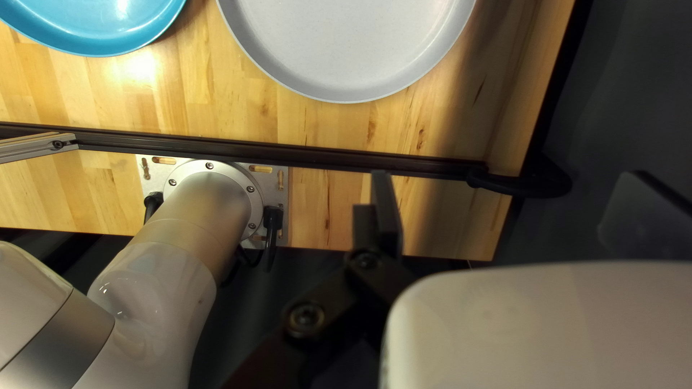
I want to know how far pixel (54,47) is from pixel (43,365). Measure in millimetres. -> I get 325 mm.
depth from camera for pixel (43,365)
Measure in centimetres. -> Pixel (43,365) sits about 21.7 cm away.
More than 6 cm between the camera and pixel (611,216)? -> Yes
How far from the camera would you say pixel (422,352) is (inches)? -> It's 2.6 in away.
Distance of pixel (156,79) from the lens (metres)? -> Close to 0.424 m.
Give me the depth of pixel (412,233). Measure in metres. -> About 0.518 m from the camera.
